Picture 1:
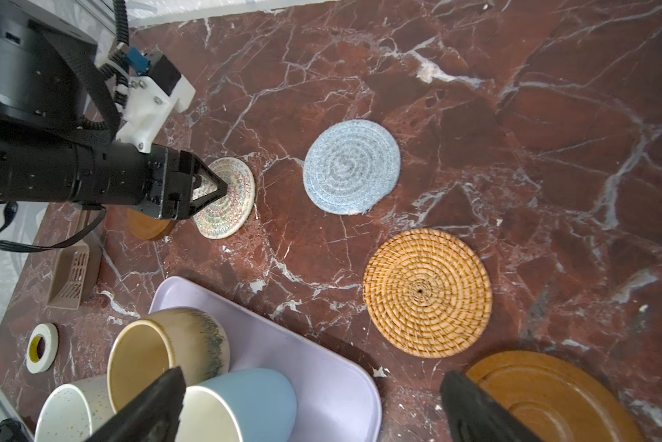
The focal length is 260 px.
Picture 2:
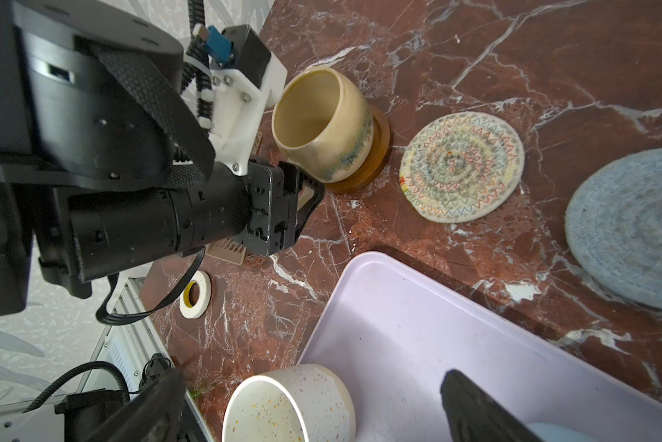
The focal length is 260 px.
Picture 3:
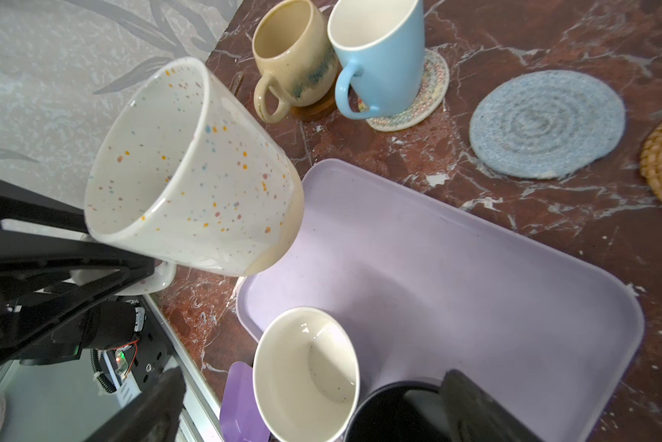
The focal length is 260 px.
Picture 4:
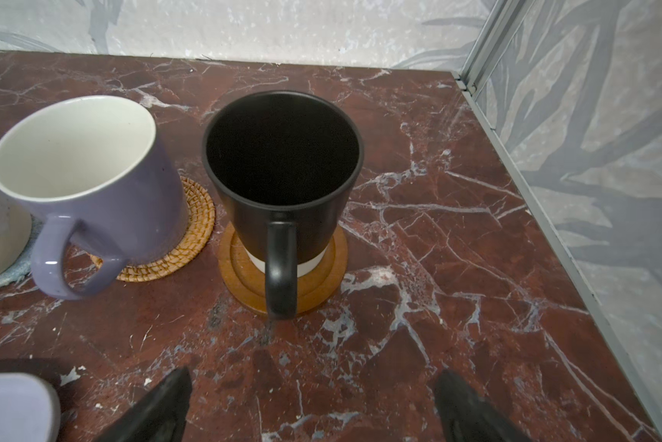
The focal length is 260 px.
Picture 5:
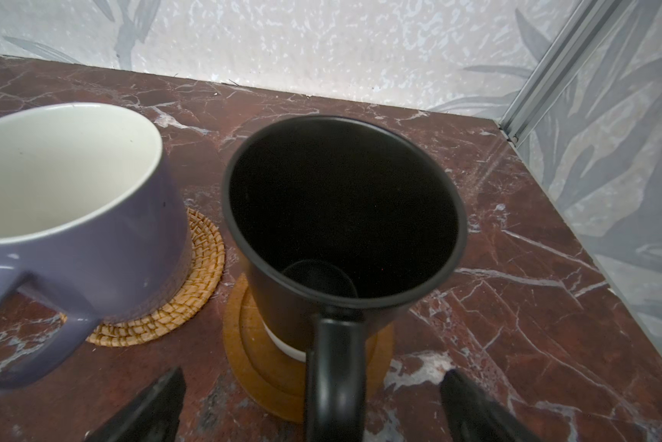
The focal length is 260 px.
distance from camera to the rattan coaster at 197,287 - 17.9cm.
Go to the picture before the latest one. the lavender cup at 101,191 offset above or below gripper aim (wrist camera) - Up: 4.2cm.
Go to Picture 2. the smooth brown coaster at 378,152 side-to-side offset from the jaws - Right: 8.2cm.
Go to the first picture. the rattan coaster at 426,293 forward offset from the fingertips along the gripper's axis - 12.5cm.
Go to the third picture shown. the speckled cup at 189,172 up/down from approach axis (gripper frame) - Up: 6.2cm.
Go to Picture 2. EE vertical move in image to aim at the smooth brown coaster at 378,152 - Up.
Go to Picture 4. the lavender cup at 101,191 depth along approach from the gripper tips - 7.6cm.
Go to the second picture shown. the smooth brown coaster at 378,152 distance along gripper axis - 23.5cm.
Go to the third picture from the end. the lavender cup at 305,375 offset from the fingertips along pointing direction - 10.9cm.
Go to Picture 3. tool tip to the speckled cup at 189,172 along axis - 3.6cm.
